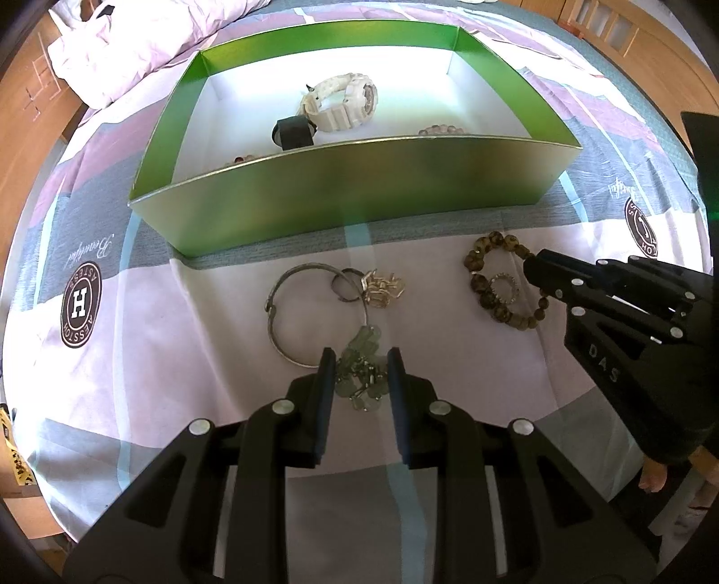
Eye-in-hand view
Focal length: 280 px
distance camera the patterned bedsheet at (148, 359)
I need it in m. 0.143 m
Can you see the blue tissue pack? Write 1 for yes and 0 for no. 0
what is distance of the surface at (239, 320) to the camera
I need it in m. 0.156 m
